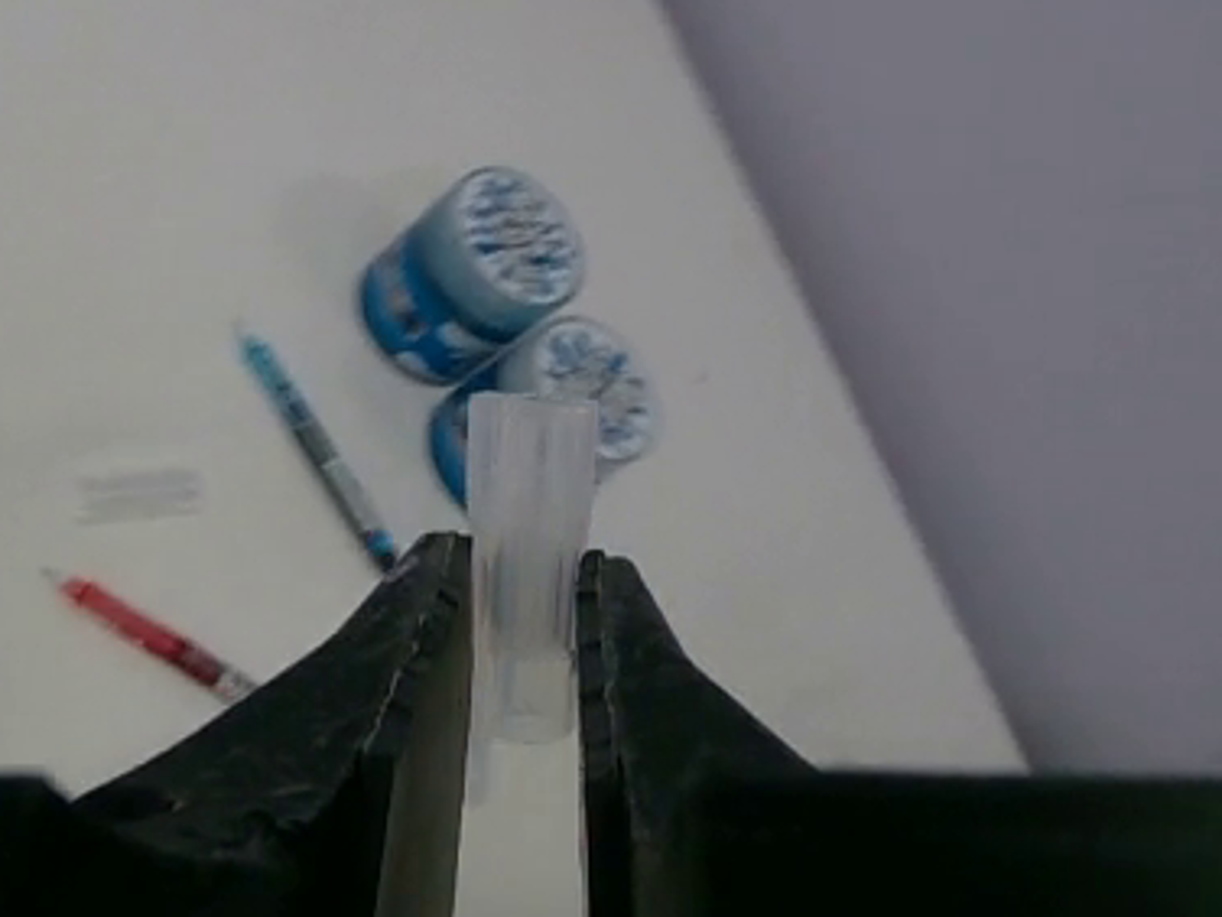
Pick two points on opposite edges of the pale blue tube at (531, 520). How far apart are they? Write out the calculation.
Real size ≈ 4.2 cm
Edge pixels: (531, 395), (531, 743)
Size in the image = 743 - 395 = 348 px
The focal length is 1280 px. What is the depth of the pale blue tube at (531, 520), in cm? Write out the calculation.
Depth = focal length · real size / size in the image = 1280 · 4.2 / 348 = 15.4 cm
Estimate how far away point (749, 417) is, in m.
0.669
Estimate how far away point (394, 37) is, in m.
0.606
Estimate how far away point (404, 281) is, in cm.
50.1
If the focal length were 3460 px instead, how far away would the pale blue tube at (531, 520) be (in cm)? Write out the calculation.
Depth = focal length · real size / size in the image = 3460 · 4.2 / 348 = 41.8 cm
